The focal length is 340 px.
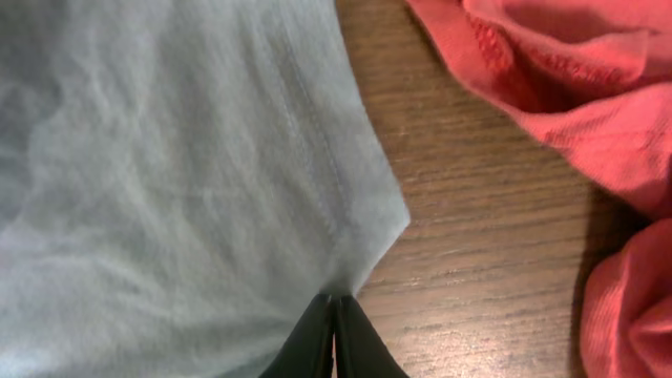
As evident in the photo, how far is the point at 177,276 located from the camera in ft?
0.313

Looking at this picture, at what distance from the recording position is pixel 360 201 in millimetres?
95

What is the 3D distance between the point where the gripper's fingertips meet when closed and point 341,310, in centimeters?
1.2

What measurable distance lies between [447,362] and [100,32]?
133mm

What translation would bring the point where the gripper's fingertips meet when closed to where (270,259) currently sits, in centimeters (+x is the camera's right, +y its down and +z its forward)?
(-1.7, -1.5, 0.1)

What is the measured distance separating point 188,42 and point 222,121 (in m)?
0.022

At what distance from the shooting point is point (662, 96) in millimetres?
80

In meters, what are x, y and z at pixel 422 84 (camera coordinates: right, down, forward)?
(0.025, -0.028, 0.093)

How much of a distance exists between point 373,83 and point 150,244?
76mm

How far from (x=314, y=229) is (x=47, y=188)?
7.3 centimetres

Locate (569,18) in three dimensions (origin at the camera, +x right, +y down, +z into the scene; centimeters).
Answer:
(6.1, -4.4, 8.6)

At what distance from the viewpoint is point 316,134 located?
0.305 feet

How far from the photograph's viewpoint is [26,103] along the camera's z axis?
0.088 metres

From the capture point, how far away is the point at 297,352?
6.2 centimetres

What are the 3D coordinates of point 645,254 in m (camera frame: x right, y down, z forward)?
(0.082, 0.018, 0.089)

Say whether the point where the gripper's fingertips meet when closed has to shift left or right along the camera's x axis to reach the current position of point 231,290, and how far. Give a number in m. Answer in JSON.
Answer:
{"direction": "left", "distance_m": 0.029}

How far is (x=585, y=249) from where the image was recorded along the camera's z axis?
9.9 centimetres

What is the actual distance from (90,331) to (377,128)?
3.90 inches

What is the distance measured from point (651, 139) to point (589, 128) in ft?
0.060

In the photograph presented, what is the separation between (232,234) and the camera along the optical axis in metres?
0.095

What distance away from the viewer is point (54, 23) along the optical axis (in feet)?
0.286
